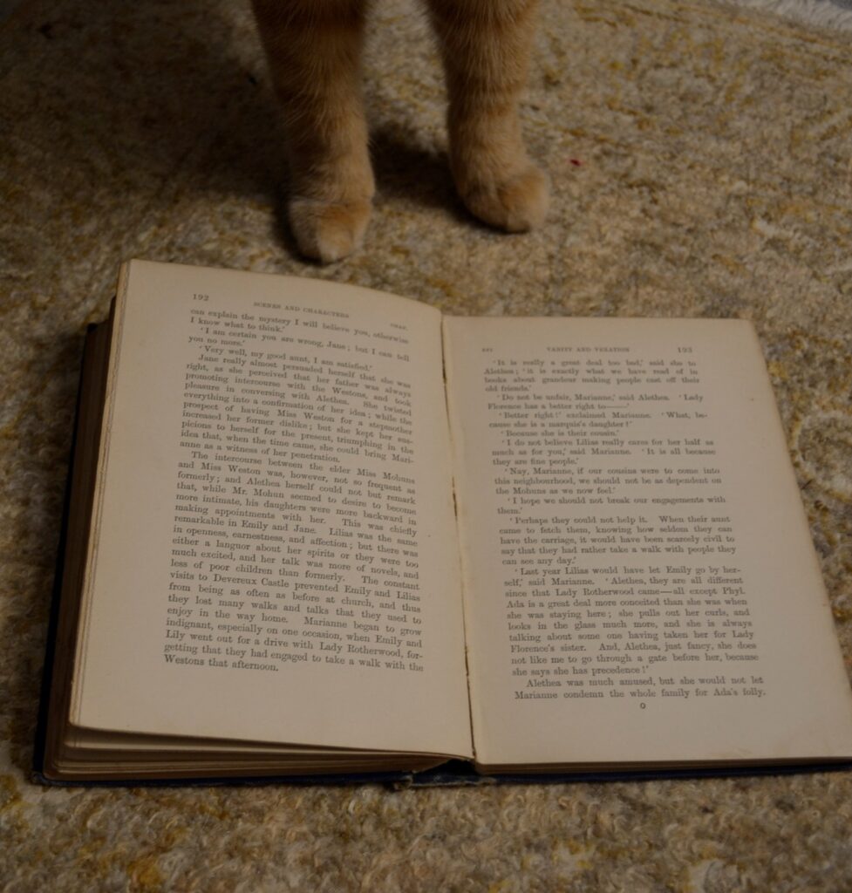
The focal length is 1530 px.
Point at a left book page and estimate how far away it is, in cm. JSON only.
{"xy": [274, 518], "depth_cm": 50.4}
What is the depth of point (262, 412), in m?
0.52
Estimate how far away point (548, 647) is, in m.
0.51
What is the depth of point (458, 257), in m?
0.62
